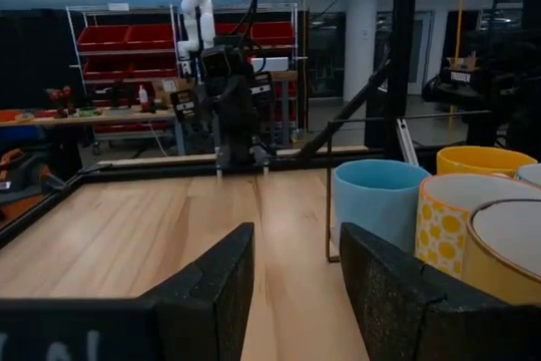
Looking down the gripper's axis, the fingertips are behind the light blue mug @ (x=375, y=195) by 15.4 cm.
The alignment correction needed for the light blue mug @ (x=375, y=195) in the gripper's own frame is 7.3 cm to the right and 4.5 cm down.
